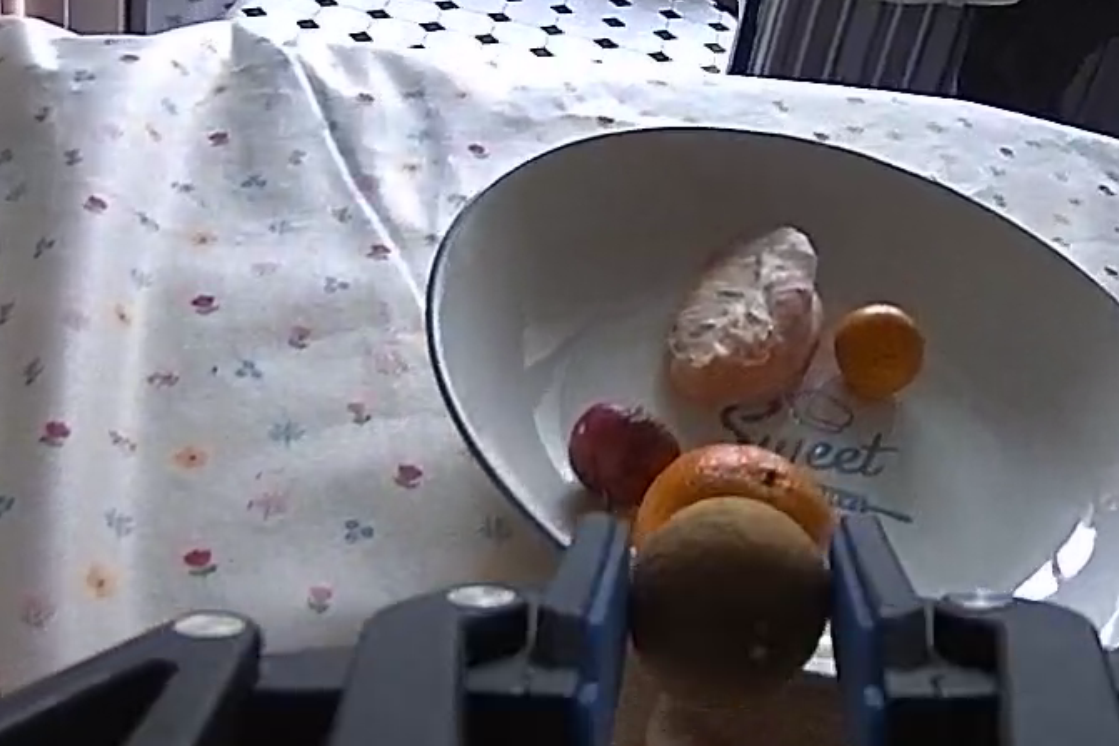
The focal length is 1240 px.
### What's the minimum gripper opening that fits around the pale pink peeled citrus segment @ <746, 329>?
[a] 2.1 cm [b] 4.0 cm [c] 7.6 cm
b

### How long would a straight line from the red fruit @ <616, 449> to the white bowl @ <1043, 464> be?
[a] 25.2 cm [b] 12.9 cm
b

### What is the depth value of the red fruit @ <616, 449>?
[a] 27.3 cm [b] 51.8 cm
a

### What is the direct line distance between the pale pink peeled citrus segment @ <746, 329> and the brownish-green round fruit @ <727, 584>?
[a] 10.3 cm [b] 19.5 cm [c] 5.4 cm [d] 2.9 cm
b

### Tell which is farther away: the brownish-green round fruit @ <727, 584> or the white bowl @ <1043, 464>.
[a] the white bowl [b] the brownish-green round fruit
a

